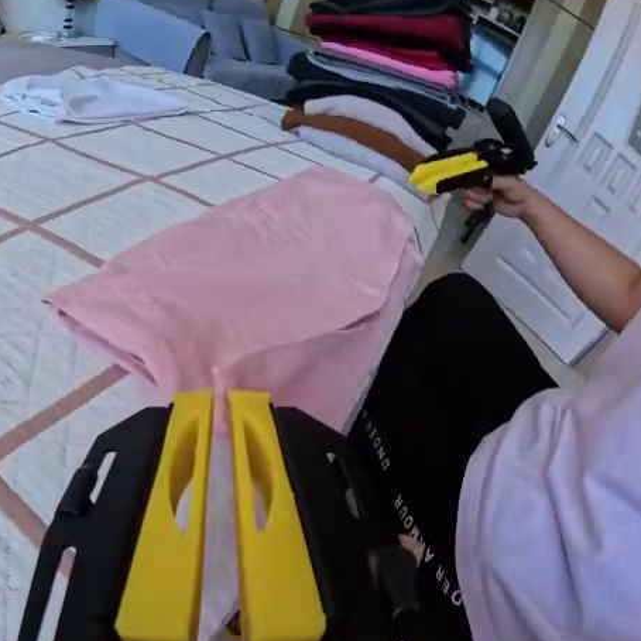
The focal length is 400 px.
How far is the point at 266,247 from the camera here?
1.344 ft

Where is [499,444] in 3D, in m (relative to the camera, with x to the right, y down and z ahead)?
(0.182, 0.111, 0.370)

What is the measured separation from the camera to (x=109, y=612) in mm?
48

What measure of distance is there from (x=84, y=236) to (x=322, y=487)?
32.6 cm

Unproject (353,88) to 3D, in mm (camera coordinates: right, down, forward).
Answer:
(91, -471, 763)

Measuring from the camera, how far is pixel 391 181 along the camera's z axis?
0.828 m

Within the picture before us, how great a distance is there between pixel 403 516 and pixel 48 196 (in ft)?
1.671

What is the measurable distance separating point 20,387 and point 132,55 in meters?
2.311

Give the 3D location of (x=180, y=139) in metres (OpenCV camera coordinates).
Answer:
(-0.207, -0.302, 0.590)

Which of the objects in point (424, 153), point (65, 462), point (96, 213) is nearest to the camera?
point (65, 462)

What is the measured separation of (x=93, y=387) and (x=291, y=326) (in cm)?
17.0

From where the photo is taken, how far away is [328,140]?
2.748ft

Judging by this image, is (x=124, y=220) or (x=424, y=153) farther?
(x=424, y=153)

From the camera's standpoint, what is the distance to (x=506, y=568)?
0.893 feet

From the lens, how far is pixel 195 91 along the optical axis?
0.922 metres

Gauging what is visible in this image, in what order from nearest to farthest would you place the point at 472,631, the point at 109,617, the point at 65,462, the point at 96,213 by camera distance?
the point at 109,617 < the point at 65,462 < the point at 472,631 < the point at 96,213

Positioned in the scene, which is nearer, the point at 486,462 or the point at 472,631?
the point at 472,631

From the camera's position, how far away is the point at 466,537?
0.317m

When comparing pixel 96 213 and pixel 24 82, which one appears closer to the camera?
pixel 96 213

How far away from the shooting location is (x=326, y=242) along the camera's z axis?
18.99 inches

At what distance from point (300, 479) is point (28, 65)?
53.55 inches

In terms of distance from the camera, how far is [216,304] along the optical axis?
0.308 m

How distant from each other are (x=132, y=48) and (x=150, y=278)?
86.98 inches
